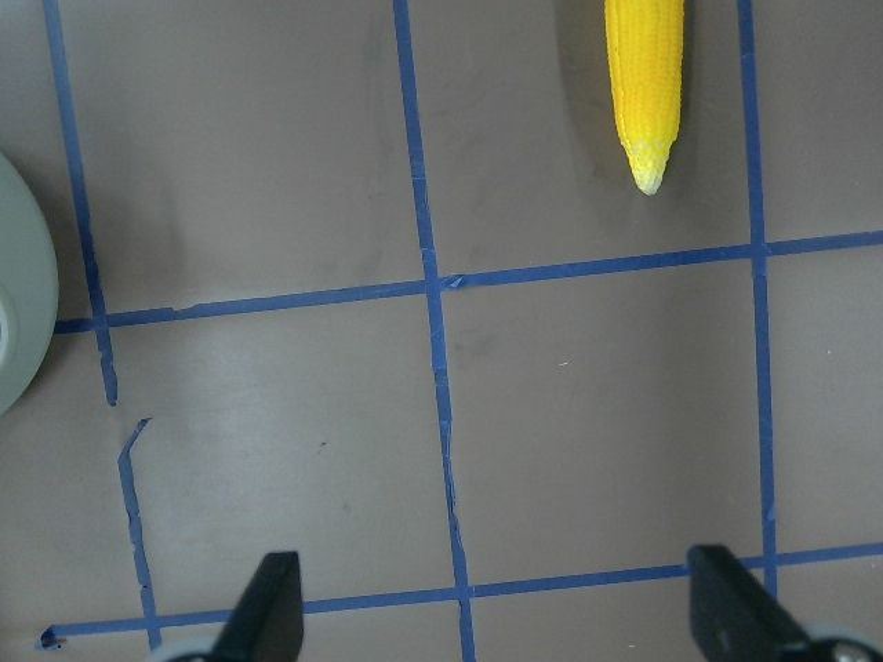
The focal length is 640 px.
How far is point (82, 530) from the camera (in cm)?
49.0
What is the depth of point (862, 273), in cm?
46.3
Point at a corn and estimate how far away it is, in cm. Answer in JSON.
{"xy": [645, 28], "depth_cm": 39.9}
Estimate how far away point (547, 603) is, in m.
0.499
